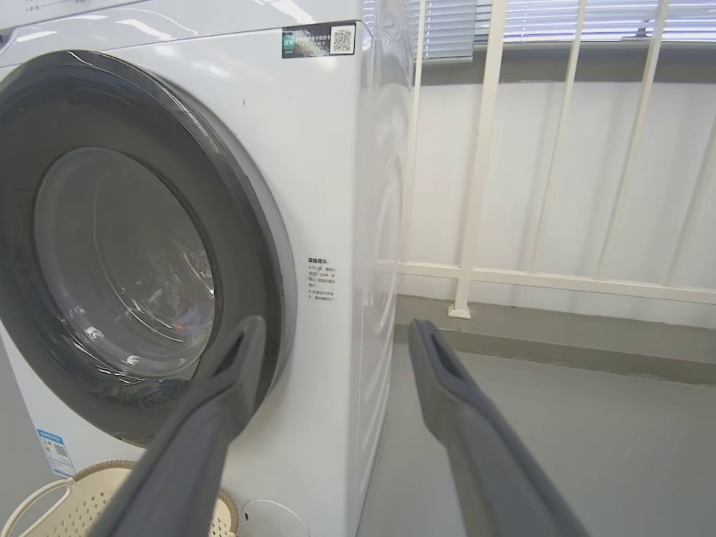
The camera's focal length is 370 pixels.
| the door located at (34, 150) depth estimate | 38cm. |
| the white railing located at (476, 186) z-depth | 106cm. |
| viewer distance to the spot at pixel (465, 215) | 109cm. |
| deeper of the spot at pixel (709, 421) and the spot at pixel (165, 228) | The spot at pixel (709, 421). |
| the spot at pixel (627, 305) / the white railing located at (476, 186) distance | 65cm. |
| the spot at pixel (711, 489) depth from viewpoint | 70cm. |
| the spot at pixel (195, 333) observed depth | 49cm. |
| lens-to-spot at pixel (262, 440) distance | 46cm. |
